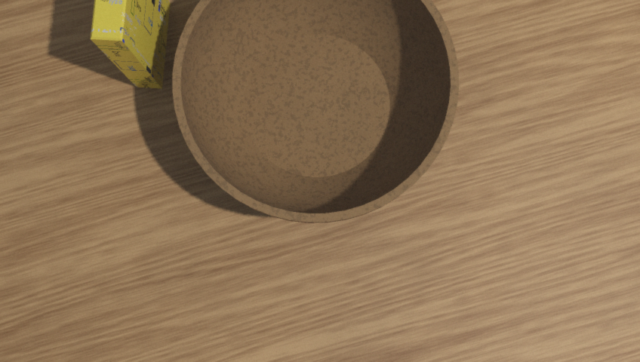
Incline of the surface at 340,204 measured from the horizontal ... 63°
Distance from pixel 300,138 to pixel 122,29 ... 4 inches
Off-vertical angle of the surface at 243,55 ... 44°
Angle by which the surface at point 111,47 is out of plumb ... 0°
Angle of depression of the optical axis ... 82°
